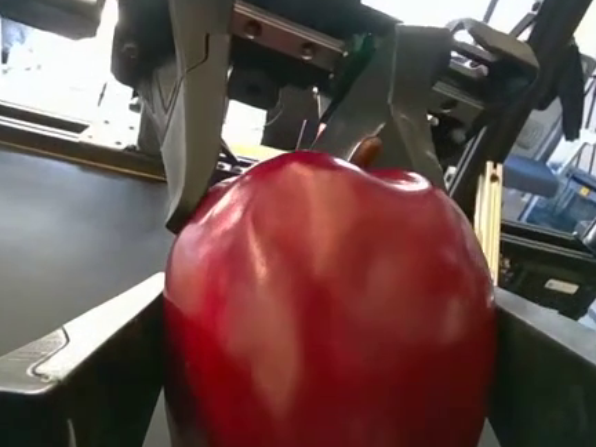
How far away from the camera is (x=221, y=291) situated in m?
0.075

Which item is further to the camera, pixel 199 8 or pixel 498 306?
pixel 199 8

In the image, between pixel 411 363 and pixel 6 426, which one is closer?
pixel 6 426

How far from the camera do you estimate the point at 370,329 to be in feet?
0.235

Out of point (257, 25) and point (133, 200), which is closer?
point (257, 25)

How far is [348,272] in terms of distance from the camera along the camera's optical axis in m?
0.072

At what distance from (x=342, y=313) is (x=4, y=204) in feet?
1.319

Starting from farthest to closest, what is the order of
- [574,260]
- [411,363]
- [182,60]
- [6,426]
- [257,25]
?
[574,260] > [257,25] > [182,60] > [411,363] > [6,426]

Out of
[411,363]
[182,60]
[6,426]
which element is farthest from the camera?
[182,60]

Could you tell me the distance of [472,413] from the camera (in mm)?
82

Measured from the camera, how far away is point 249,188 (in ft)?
0.263

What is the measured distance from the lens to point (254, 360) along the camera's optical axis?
7.2cm

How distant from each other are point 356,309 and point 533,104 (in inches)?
19.82

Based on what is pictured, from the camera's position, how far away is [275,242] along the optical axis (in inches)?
2.90

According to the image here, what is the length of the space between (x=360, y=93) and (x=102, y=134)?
0.428 meters

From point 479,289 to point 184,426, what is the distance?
0.197 feet

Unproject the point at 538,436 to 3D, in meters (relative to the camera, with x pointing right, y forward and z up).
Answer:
(0.042, 0.079, -0.037)

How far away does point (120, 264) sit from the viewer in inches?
13.78

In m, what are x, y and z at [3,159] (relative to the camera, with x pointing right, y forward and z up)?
(-0.299, 0.435, 0.065)

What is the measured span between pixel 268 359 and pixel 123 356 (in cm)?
2.5

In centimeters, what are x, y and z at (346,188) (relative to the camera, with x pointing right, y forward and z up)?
(0.8, 7.7, 0.6)

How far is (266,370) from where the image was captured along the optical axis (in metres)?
0.071
